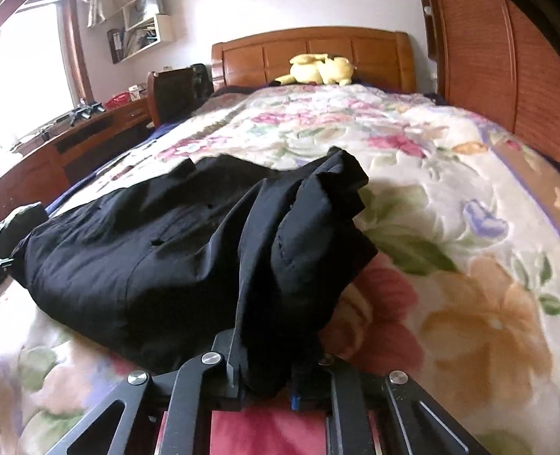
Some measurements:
### So how much further back is pixel (240, 80) than pixel (327, 59), then?
Options: 55 cm | 88 cm | 143 cm | 34 cm
34 cm

### Is pixel (293, 46) farther from the camera than pixel (241, 111)?
Options: Yes | No
Yes

### Find the depth of pixel (336, 63).
Options: 116 cm | 235 cm | 57 cm
116 cm

### Tell me the distance from the viewpoint to pixel (423, 181).
Options: 35 cm | 74 cm
35 cm

### Can you measure pixel (327, 59) to pixel (293, 46)?
Options: 20 cm | 8 cm | 33 cm | 13 cm
33 cm

### Distance of pixel (272, 118) from the lens?
Options: 89 cm | 54 cm
89 cm

### How far from pixel (241, 111) is pixel (336, 63)?
Options: 64 cm | 37 cm
64 cm

